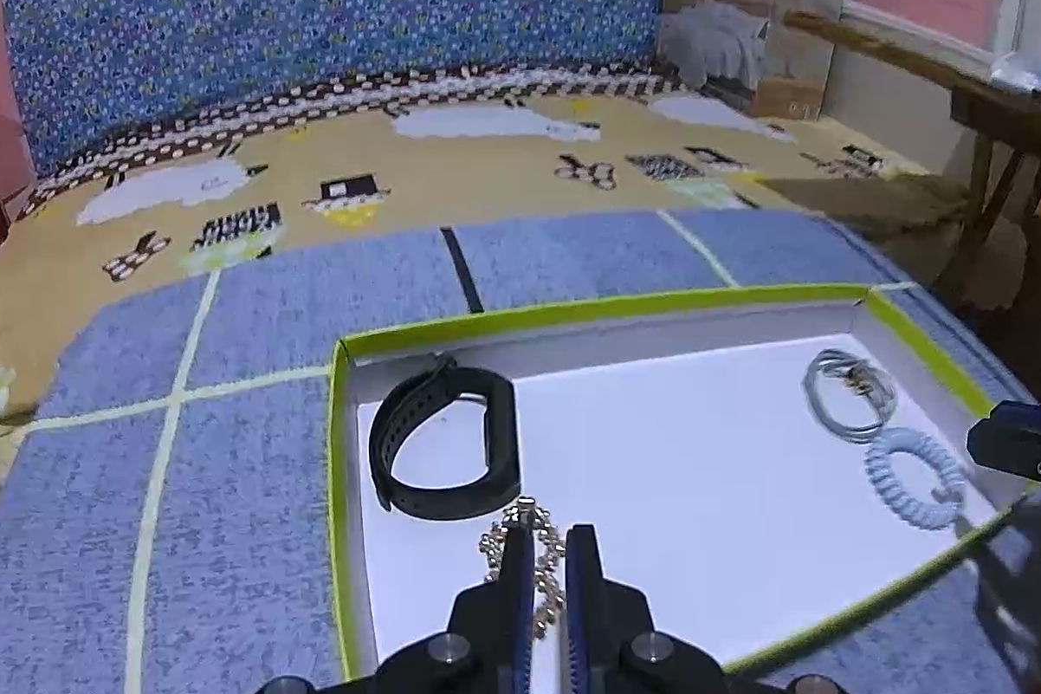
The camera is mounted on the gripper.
> i wonder if the black watch strap is wider than 0.1 meters
Answer in JSON.
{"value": false}
> Please compute the straight-line distance between the black watch strap located at <417, 397> and the white tray located at <672, 431>. Report lengths in m. Answer in JSON.
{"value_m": 0.10}
> Report the depth value at the white tray. Report lengths in m. Answer in JSON.
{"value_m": 0.21}
